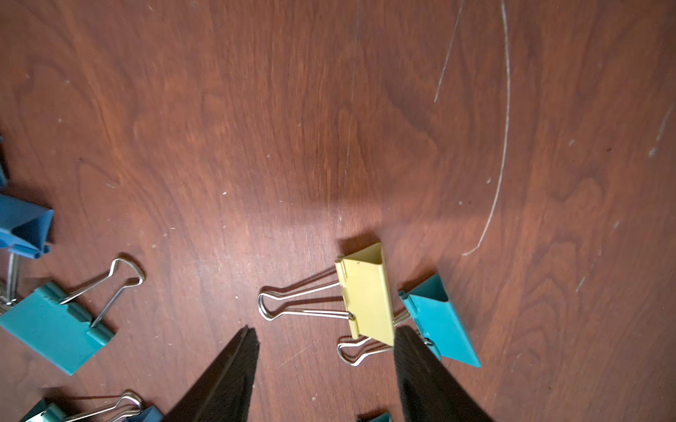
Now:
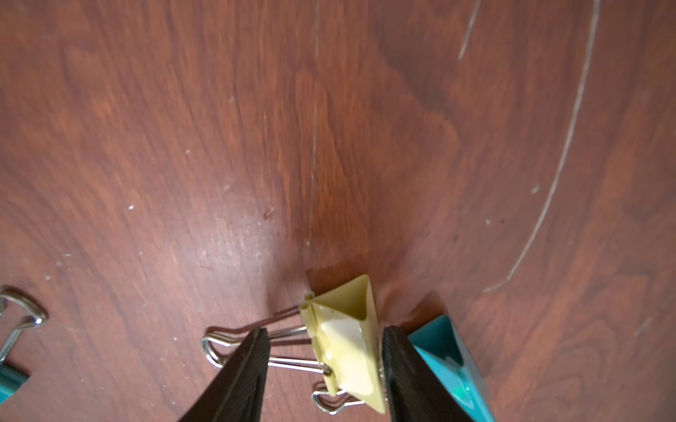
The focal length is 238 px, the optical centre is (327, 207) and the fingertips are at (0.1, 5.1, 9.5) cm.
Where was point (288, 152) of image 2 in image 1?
[331, 157]
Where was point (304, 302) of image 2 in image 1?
[337, 260]
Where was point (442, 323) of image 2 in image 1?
[435, 279]
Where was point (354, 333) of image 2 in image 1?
[374, 276]
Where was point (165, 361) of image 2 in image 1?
[225, 317]
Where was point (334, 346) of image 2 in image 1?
[358, 291]
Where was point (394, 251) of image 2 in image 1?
[399, 224]
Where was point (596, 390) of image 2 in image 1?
[557, 343]
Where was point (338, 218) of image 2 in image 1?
[361, 200]
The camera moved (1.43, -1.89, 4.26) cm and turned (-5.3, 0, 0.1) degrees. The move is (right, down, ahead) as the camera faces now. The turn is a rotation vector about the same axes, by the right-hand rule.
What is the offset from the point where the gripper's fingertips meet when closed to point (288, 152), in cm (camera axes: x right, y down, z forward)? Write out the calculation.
Match in image 1: (331, 157)
Lens distortion: small
With the camera's turn undone = (331, 157) rotated by (5.3, 0, -0.1) degrees = (331, 133)
Shift in x = 331 - 288 = 43 px
Pixels from centre = 331 - 327 = 4 px
Depth = (focal length * move right - pixels from centre * move ahead) / shift = (238 * 1.43 - 4 * 4.26) / 43 = (340.34 - 17.04) / 43 = 323.3 / 43 = 7.5 cm
Right of the camera = (x - centre x) * depth / focal length = (288 - 327) * 7.5 / 238 = -1.2 cm
Down from the camera = (y - centre y) * depth / focal length = (152 - 207) * 7.5 / 238 = -1.7 cm
Offset = (right, down, depth) - fingertips = (-1.2, -1.7, 7.5) - (0.1, 5.1, 9.5) = (-1.3, -6.8, -2.0) cm
Between the fingers? no
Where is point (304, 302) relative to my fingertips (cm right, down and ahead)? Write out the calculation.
Match in image 1: (337, 260)
Lens distortion: small
With the camera's turn undone = (337, 260) rotated by (5.3, 0, -0.1) degrees = (337, 237)
Shift in y = 237 - 302 = -65 px
Pixels from centre = 237 - 207 = 30 px
Depth = (focal length * move down - pixels from centre * move ahead) / shift = (238 * (-1.89) - 30 * 4.26) / (-65) = (-449.82 - 127.8) / (-65) = -577.62 / (-65) = 8.9 cm
Right of the camera: about -0.9 cm
Down from the camera: about 3.3 cm
Offset = (right, down, depth) - fingertips = (-0.9, 3.3, 8.9) - (0.1, 5.1, 9.5) = (-1.0, -1.8, -0.6) cm
Between the fingers? no
